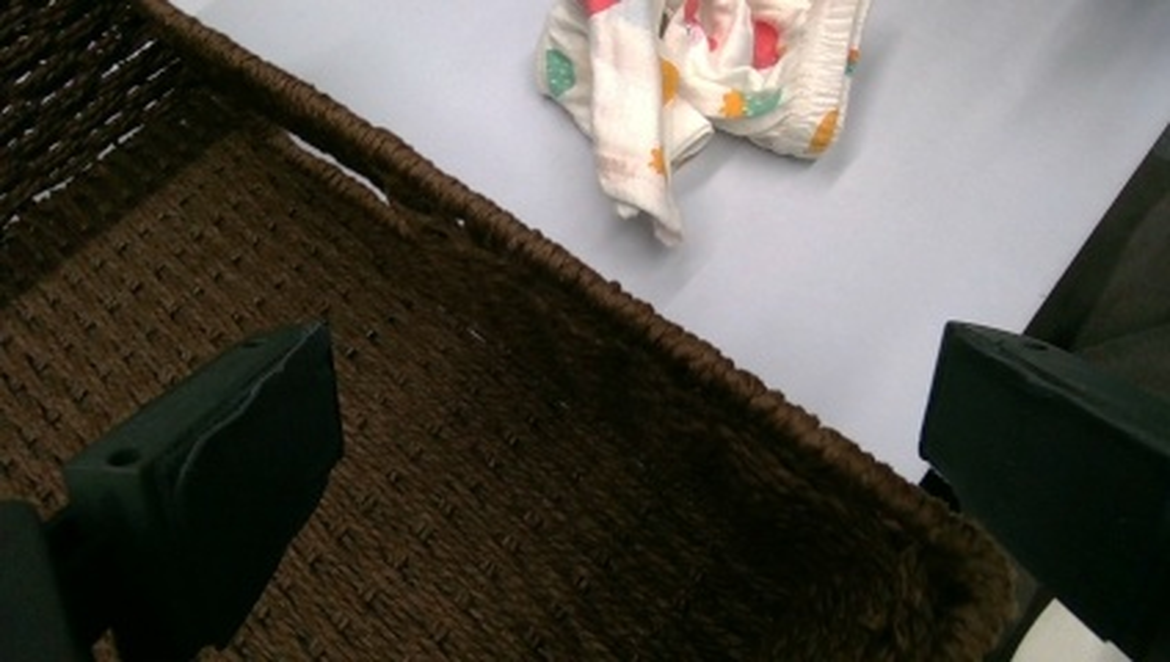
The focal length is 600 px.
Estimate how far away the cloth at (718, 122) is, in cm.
25.8
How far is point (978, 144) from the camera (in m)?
0.260
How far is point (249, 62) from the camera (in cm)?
15.0
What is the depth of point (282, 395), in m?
0.076
